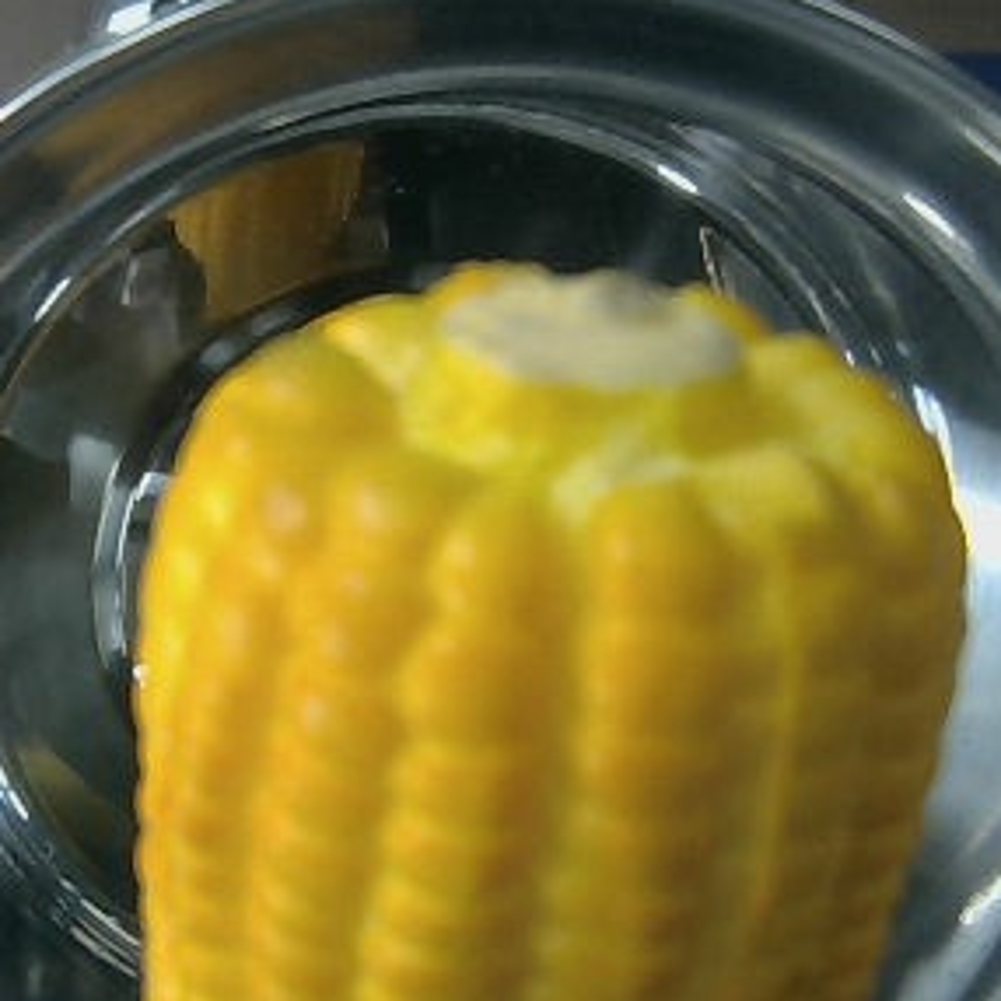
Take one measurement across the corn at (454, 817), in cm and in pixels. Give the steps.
Actual size ≈ 4.7 cm
Edge pixels: (141, 817), (918, 817)
Apparent size = 918 - 141 = 777 px
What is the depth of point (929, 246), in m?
0.246
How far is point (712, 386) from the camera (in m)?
0.093
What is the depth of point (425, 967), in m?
0.092
